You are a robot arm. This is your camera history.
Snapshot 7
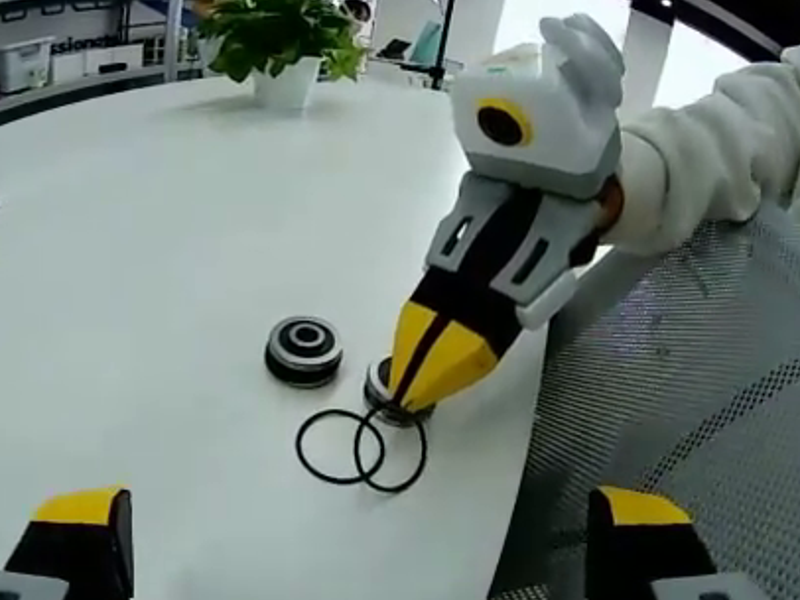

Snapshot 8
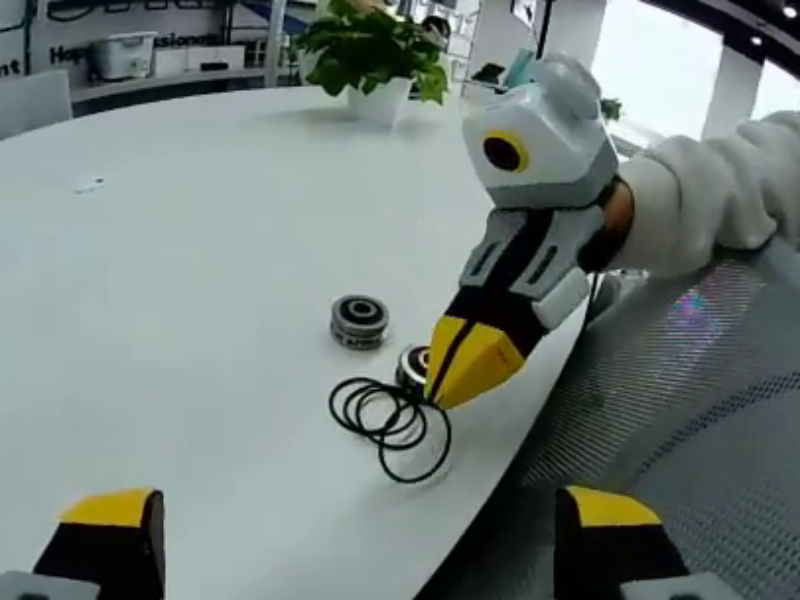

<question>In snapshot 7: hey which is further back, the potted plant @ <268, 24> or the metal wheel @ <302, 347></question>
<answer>The potted plant lies farther out.</answer>
